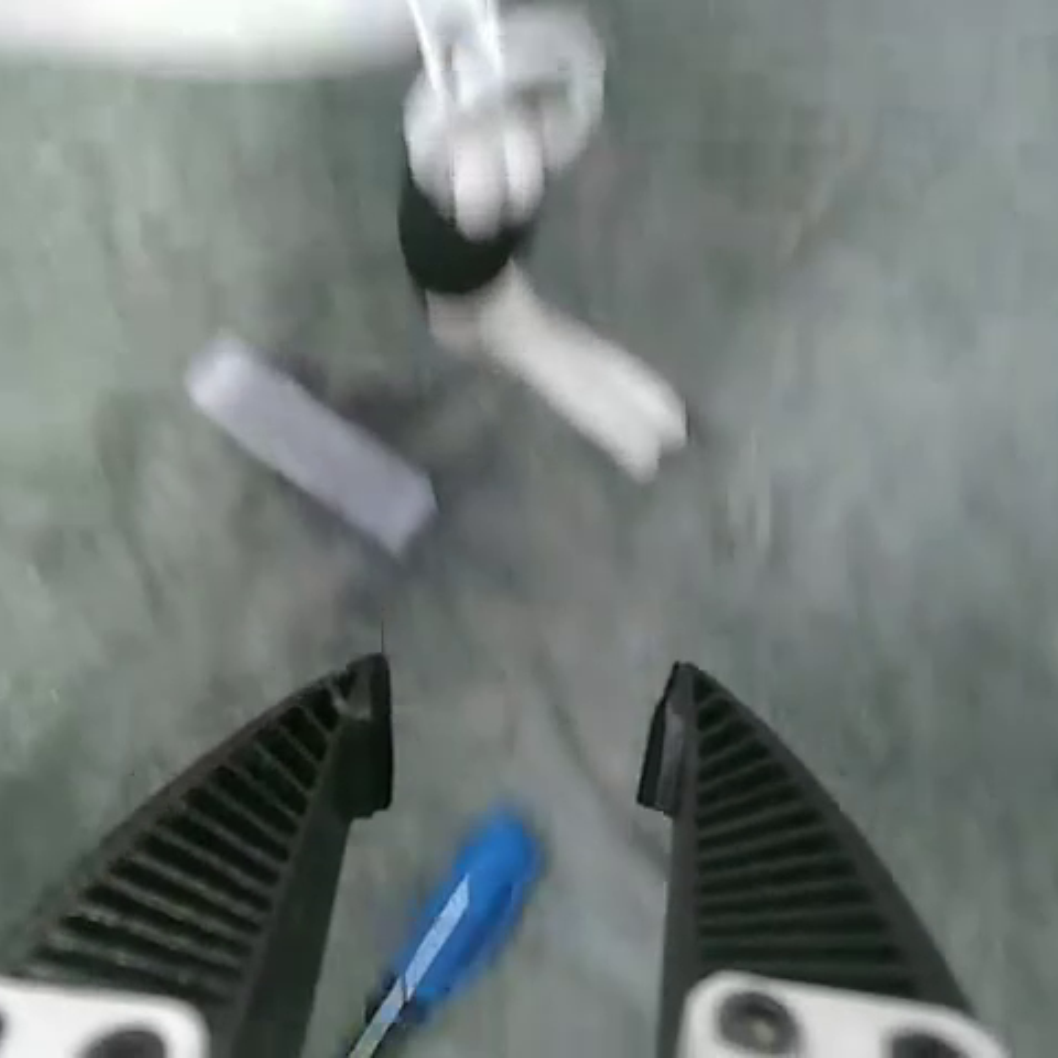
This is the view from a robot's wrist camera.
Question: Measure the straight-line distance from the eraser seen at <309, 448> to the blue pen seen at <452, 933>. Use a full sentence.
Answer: distance from the eraser seen at <309, 448> to the blue pen seen at <452, 933> is roughly 4.2 inches

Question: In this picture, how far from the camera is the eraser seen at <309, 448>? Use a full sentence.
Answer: Looking through the camera, the eraser seen at <309, 448> is about 8.7 inches away.

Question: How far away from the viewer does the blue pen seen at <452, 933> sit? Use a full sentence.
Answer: In camera coordinates, the blue pen seen at <452, 933> has a depth of 8.0 inches.

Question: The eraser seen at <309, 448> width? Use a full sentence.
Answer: The true width of the eraser seen at <309, 448> is 0.7 inches.

